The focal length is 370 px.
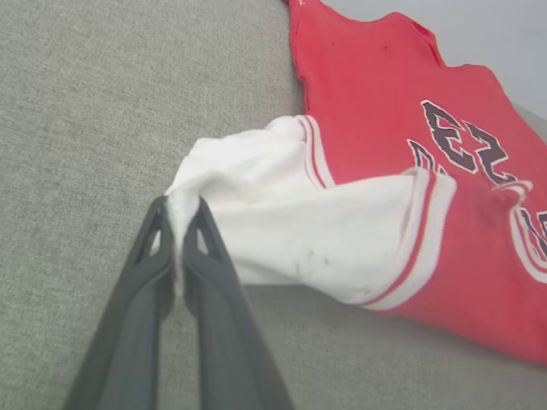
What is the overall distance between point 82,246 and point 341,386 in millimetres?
129

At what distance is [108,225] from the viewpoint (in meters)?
0.151

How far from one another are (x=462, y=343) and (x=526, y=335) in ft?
0.132

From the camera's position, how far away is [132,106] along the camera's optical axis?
0.614 ft

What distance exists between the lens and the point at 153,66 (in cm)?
21.2

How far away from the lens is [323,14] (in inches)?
14.67

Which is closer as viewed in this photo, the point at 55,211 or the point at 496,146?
the point at 55,211

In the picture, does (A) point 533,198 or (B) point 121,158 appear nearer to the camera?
(B) point 121,158

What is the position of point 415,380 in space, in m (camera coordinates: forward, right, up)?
(0.200, 0.066, -0.084)

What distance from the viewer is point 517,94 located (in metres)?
0.790

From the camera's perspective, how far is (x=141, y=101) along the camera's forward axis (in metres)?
0.192

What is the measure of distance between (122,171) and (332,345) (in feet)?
0.420

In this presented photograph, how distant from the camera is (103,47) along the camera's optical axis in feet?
0.658

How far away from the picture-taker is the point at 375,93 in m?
0.318

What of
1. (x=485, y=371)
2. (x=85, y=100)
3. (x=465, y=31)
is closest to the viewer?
(x=85, y=100)

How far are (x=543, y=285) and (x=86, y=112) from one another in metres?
0.286

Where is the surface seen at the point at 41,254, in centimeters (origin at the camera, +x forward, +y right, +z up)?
(13.2, -9.1, -2.0)
